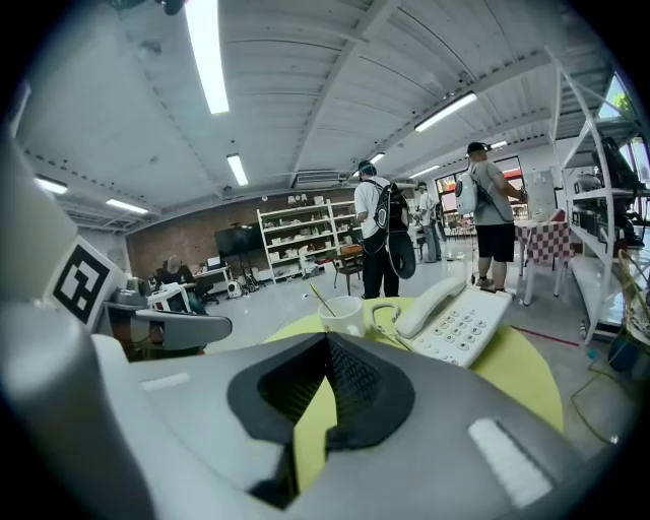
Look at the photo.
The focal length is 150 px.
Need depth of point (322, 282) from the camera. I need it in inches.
120.6 inches, roughly.
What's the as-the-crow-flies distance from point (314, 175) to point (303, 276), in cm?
They're about 261.9 centimeters apart.
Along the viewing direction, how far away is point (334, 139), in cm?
About 253.5 centimeters from the camera.
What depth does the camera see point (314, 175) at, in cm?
Somewhere near 368.4 centimeters.
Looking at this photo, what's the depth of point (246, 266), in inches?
About 145.8 inches.
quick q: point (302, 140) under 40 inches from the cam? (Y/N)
N
